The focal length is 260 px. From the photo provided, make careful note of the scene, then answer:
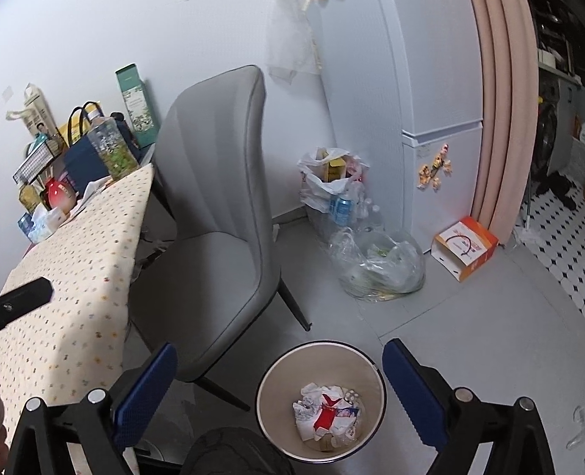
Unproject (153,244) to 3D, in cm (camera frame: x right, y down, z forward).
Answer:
(-71.2, 1.9, 120.5)

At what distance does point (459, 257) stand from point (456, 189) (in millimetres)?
276

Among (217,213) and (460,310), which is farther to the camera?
(460,310)

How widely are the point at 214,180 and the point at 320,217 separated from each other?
0.598 m

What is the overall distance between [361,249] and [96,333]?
0.849m

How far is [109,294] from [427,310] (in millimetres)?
1013

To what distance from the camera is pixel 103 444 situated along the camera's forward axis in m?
0.036

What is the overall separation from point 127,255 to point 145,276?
472 millimetres

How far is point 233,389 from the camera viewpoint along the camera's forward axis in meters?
0.831

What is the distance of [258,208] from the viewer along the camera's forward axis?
0.506 metres

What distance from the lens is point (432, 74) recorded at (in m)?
0.593

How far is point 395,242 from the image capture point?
84.5cm

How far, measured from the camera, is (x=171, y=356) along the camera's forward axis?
9.2 cm

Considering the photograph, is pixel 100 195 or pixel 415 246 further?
pixel 415 246

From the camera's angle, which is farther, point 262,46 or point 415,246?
point 262,46

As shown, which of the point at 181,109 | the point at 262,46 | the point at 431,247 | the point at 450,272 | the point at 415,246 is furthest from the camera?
the point at 431,247

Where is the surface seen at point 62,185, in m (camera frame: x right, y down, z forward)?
(-0.772, -0.209, 0.618)

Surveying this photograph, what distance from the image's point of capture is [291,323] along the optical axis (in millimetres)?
1003

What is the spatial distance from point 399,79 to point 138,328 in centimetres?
103.1

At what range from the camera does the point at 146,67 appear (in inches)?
29.81

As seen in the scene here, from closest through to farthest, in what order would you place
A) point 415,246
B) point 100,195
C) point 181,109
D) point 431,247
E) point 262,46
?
point 100,195
point 181,109
point 415,246
point 262,46
point 431,247

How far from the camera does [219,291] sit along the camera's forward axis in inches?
24.60

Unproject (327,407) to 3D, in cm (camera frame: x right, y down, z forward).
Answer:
(9.6, 43.3, 56.2)
